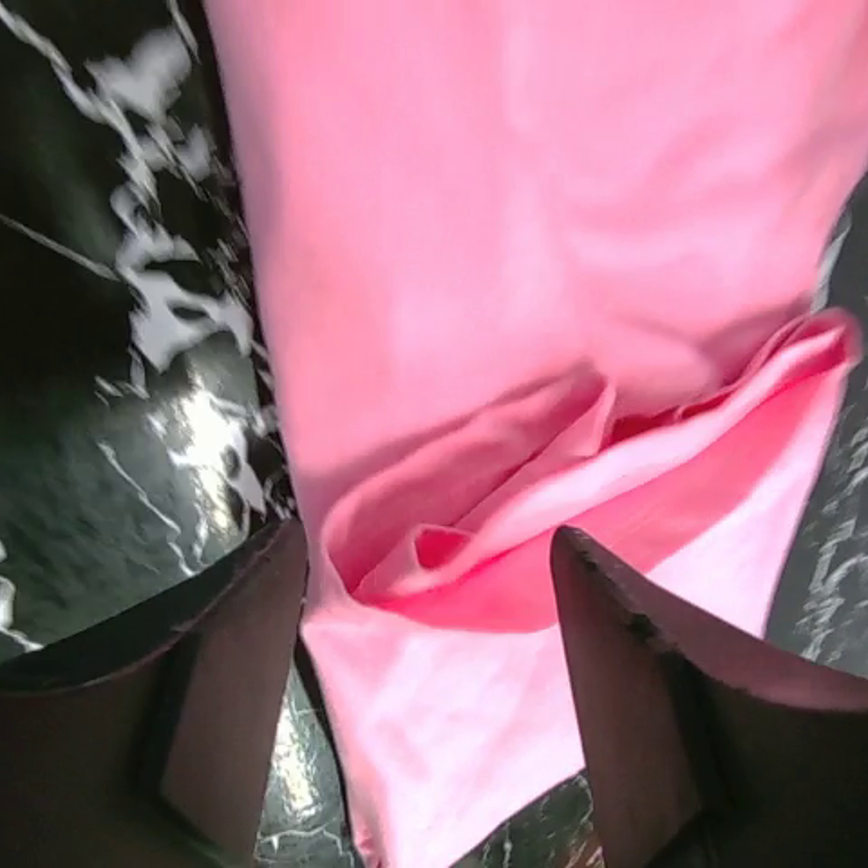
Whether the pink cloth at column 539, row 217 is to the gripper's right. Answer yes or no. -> yes
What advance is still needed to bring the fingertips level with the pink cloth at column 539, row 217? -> approx. 8.8 centimeters
